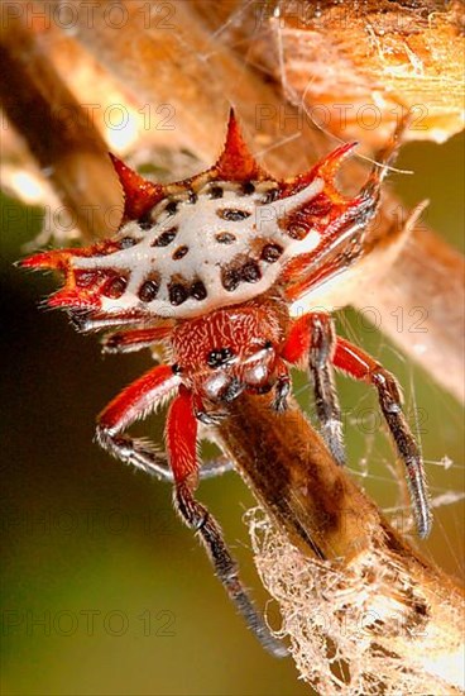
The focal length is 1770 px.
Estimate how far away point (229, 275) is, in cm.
5.4
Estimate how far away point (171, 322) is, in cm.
5.6
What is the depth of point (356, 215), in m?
0.055
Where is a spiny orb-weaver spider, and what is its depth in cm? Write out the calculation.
Location: (226, 316)
Edge pixels: (230, 115), (272, 651)
Span in pixels = √((272 - 230)² + (651 - 115)²) = 538 px
True span ≈ 1.7 cm
Distance from the camera = focal length × true span / span in pixels = 1770 × 1.7 / 538 = 5.6 cm
